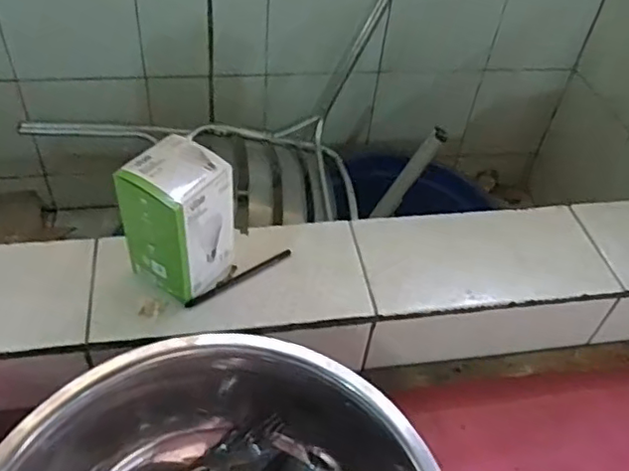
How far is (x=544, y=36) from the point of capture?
1.71 m

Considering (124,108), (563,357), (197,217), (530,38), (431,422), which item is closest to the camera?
(197,217)

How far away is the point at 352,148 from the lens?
1.72 m

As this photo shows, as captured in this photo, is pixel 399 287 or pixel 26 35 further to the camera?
pixel 26 35

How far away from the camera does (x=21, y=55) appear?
1.43m

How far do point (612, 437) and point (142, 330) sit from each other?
510mm

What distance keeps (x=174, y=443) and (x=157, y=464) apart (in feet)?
0.08

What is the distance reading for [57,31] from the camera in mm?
1403

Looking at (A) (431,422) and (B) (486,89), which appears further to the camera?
(B) (486,89)

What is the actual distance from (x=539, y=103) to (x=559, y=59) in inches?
5.74

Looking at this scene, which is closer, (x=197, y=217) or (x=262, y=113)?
(x=197, y=217)

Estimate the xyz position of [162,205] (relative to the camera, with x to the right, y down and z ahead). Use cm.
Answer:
(-14.2, -2.8, 56.3)

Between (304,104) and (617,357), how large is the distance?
1073 millimetres

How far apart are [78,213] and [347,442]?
4.292 ft

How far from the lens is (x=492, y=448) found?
0.67 meters

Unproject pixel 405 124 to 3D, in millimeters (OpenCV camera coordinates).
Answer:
(259, -314, 1712)

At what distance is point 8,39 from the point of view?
1.40 m

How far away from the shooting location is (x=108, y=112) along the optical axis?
156.2cm

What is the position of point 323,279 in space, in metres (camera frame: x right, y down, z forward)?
(0.010, 0.050, 0.693)

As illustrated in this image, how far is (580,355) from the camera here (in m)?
0.78

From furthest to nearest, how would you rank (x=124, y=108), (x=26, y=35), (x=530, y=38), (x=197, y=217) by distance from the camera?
(x=530, y=38), (x=124, y=108), (x=26, y=35), (x=197, y=217)

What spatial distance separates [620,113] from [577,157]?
0.670 feet

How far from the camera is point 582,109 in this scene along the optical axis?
1.69 metres
